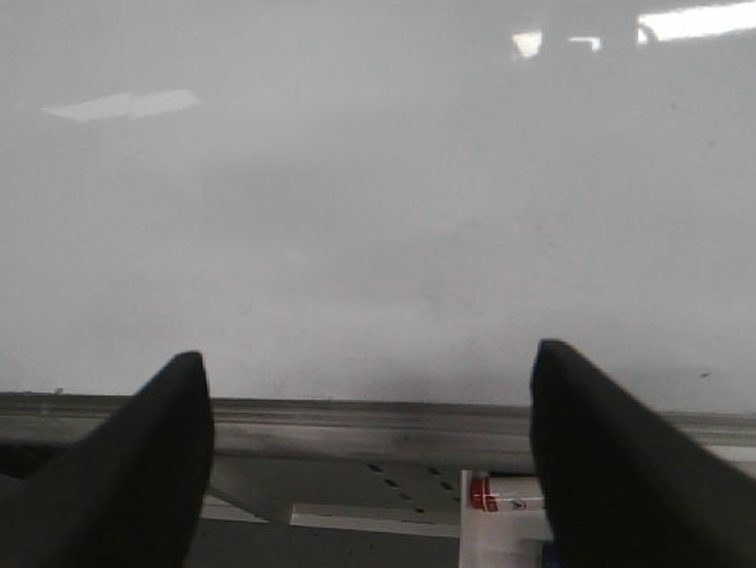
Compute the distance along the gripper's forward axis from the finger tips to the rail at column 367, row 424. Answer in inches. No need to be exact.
Looks like 3 in.
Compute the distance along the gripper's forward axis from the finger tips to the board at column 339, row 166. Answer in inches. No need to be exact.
Looks like 4 in.
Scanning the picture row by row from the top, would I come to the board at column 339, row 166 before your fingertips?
Yes.
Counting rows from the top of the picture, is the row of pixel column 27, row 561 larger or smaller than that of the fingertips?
The row number is larger for pixel column 27, row 561.
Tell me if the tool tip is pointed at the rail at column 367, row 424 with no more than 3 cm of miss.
no
